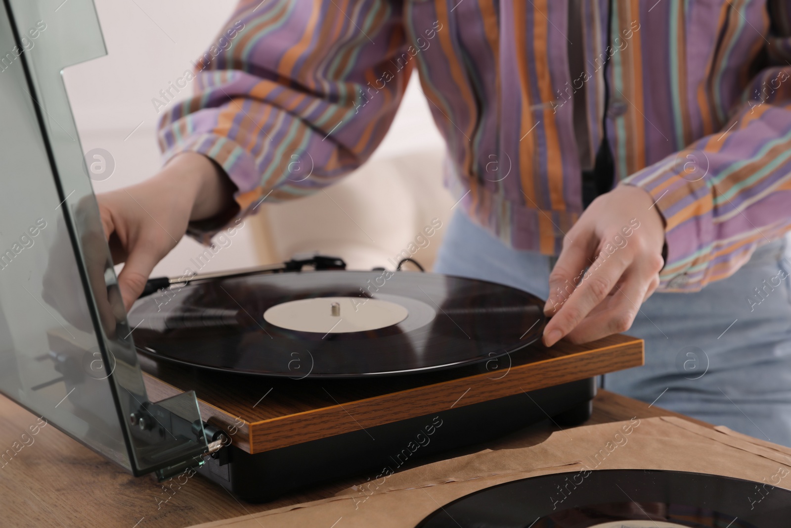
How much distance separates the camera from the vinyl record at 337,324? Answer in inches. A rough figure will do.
Roughly 27 in from the viewpoint.
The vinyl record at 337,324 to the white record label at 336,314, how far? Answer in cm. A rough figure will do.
I get 2 cm.
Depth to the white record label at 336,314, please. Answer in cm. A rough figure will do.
It's about 70 cm away.
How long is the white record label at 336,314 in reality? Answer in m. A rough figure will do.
Best guess, 0.10 m.
